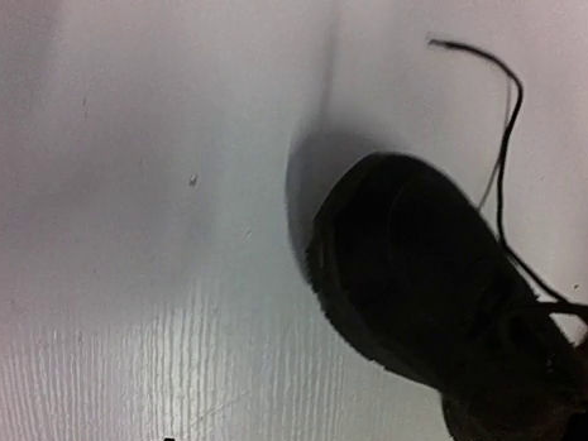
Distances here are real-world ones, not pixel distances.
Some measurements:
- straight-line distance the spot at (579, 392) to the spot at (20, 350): 28.8 cm.
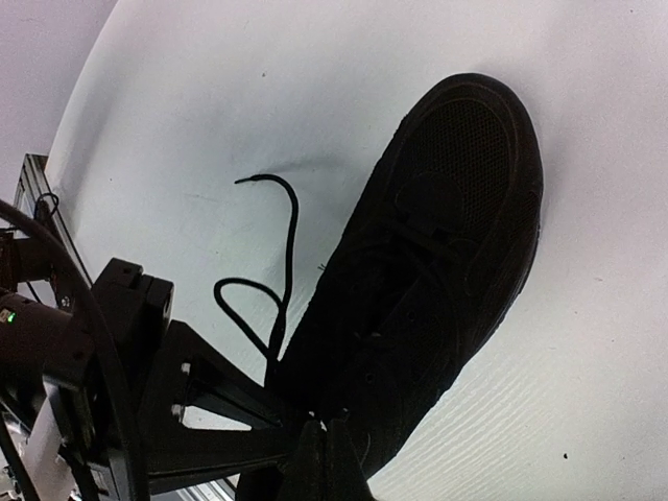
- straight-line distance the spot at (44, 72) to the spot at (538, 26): 60.0 cm.
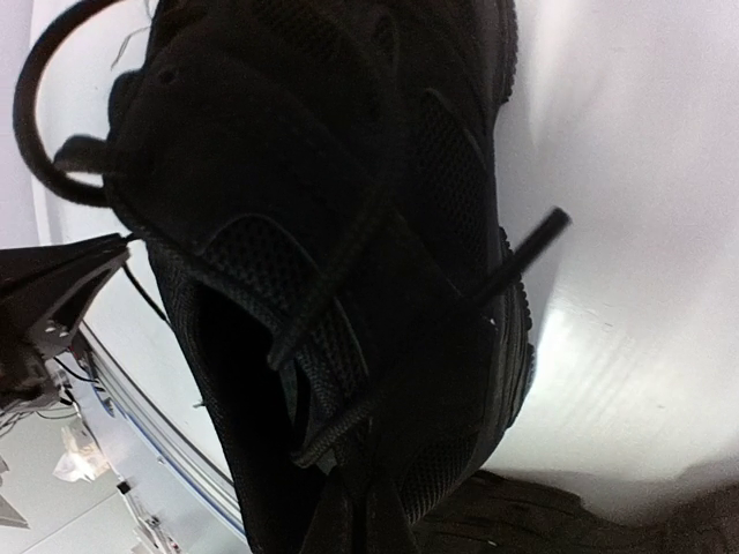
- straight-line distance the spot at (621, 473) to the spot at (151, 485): 68.7 cm.
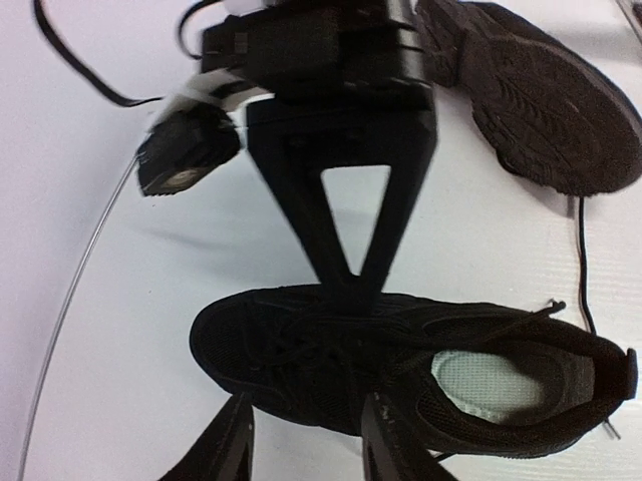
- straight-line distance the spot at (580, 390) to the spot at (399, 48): 18.5 cm.
